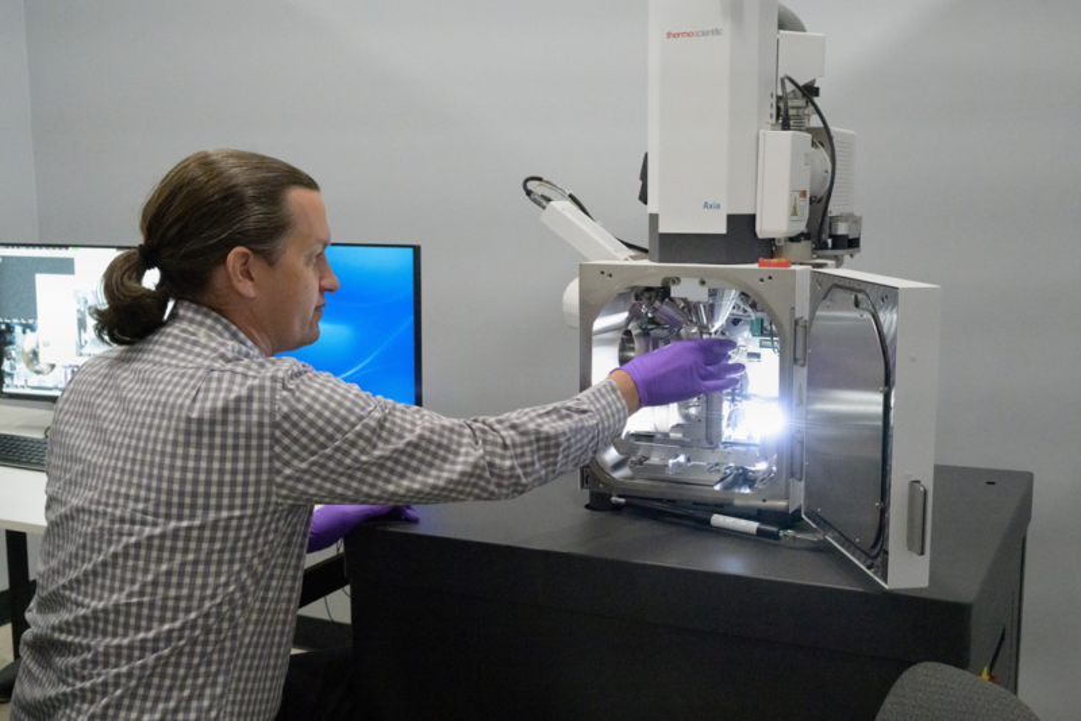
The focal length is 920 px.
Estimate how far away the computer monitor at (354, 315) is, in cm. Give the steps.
Endpoints: (372, 244), (372, 394)
Actual size ~ 29.8 cm
Size in pixels = 394 - 244 = 150 px
Distance = focal length * actual size / size in pixels = 920 * 29.8 / 150 = 182.8 cm
